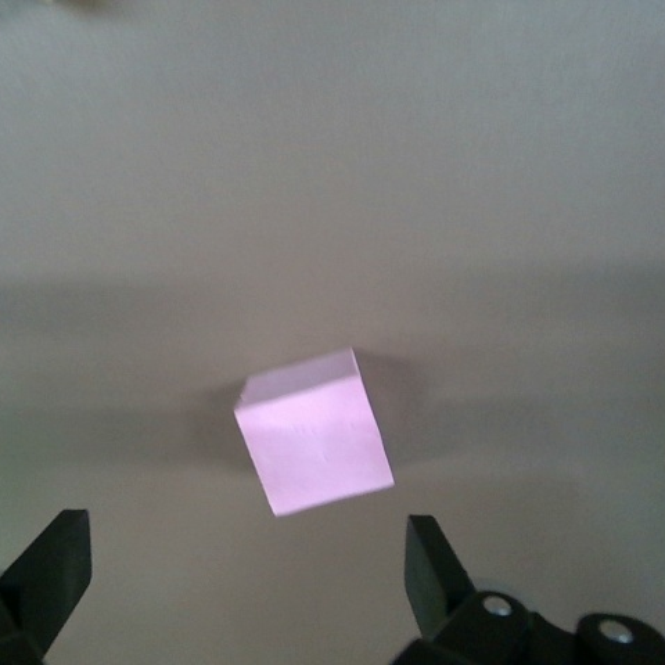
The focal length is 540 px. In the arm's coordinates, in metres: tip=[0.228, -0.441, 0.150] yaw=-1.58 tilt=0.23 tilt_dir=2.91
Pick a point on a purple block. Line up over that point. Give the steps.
Purple block: pixel (304, 416)
Going straight down, the gripper lands at: (271, 403)
Error right in the picture ≈ 0.016 m
Error up in the picture ≈ -0.006 m
Picture right, in the arm's axes = (cos(yaw), sin(yaw)) = (cos(-1.58), sin(-1.58)) = (-0.009, -1.000)
Picture up, in the arm's axes = (-sin(yaw), cos(yaw)) = (1.000, -0.009)
Move = error right · picture right + error up · picture up = 0.016 · (-0.009, -1.000) + (-0.006) · (1.000, -0.009) = (-0.006, -0.016) m
New position = tip + move = (0.228, -0.441) + (-0.006, -0.016) = (0.222, -0.457) m
Length of the move = √((-0.006)² + (-0.016)²) = 0.017 m
Lined up already (within 0.02 m)? 0.017 < 0.02, so yes
